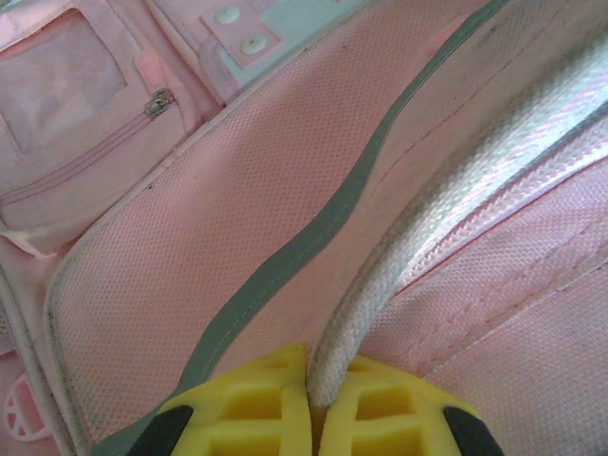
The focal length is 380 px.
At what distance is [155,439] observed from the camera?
0.182ft

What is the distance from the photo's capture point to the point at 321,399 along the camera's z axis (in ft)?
0.218

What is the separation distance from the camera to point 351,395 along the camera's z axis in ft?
0.227

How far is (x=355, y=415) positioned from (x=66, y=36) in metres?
0.260

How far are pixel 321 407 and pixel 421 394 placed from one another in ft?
0.060

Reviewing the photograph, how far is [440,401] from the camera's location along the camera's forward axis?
66mm

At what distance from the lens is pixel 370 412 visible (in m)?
0.070

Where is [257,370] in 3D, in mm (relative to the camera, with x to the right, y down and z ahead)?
(-9, 29, 77)

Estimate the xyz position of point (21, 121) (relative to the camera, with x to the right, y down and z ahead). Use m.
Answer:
(-0.153, -0.059, 0.202)

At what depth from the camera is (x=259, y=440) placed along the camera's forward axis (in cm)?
5.9

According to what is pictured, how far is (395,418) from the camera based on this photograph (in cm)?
6.0

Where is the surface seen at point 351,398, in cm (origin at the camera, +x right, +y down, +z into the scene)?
(0.9, 3.1, 6.8)

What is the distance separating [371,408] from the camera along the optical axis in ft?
0.236

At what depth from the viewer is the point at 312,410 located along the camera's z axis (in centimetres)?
7.0
